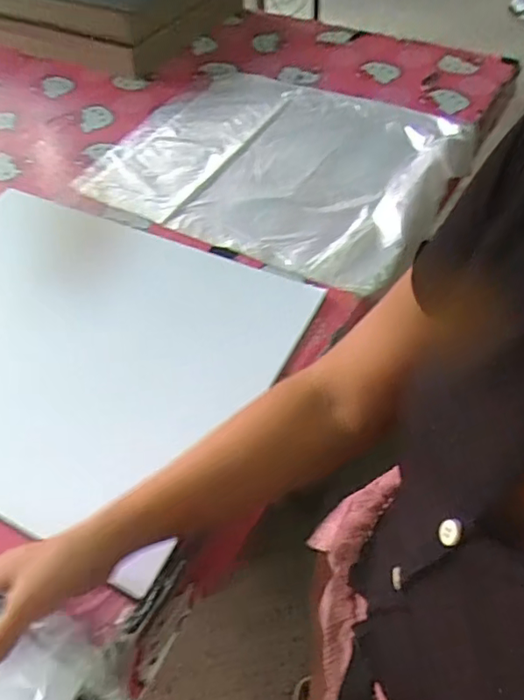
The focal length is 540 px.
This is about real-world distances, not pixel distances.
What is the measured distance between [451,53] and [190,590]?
3.177 feet

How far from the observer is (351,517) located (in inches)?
18.09

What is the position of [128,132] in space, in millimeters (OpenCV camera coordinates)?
(-220, -358, 887)

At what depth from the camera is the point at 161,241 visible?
70.9cm

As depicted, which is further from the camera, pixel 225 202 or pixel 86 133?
pixel 86 133

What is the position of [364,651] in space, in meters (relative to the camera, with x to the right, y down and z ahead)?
(0.067, 0.197, 0.352)

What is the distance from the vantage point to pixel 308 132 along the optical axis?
2.832 ft

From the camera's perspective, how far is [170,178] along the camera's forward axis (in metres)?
0.801

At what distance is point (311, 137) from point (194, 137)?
187mm

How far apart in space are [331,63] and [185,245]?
22.57 inches

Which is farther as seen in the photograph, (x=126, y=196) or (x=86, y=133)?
(x=86, y=133)

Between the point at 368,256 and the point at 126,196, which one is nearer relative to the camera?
the point at 368,256

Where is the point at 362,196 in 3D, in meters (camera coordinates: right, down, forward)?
(0.138, -0.210, 0.740)

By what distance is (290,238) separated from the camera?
0.698 meters

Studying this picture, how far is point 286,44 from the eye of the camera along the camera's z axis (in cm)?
105.1

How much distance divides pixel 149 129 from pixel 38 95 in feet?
1.062

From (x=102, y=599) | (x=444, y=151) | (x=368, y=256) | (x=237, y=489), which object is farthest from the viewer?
(x=444, y=151)

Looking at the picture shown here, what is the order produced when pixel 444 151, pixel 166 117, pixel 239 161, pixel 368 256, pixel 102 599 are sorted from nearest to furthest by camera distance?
pixel 102 599 → pixel 368 256 → pixel 444 151 → pixel 239 161 → pixel 166 117

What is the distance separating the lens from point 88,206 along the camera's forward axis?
771 mm

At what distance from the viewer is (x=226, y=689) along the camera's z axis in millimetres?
1106

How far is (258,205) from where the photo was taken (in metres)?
0.741

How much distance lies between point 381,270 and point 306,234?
11.6 cm

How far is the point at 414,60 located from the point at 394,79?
6.6cm
